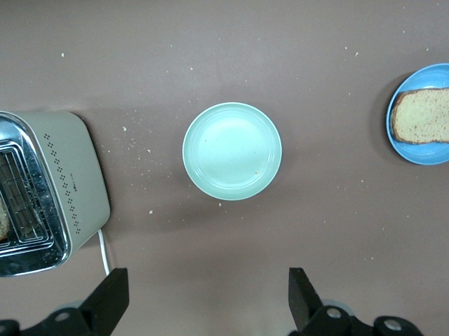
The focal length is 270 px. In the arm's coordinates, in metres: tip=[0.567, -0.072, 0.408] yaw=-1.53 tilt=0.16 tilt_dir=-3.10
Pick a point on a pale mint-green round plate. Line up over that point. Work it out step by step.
Pale mint-green round plate: pixel (231, 146)
Going straight down, the gripper lands at: (221, 152)
Error right in the image: about 0.022 m
Error up in the image: about 0.012 m
Image right, in the arm's axes = (cos(yaw), sin(yaw)) = (cos(-1.53), sin(-1.53)) = (0.041, -0.999)
Image up, in the arm's axes = (-sin(yaw), cos(yaw)) = (0.999, 0.041)
Move = error right * image right + error up * image up = 0.022 * (0.041, -0.999) + 0.012 * (0.999, 0.041) = (0.013, -0.021) m
Target = tip + move = (0.567, -0.072) + (0.013, -0.021) = (0.580, -0.093) m
Length of the move = sqrt(0.013^2 + (-0.021)^2) = 0.025 m
Lined up to begin with (within 0.02 m)? 0.025 >= 0.02, so no
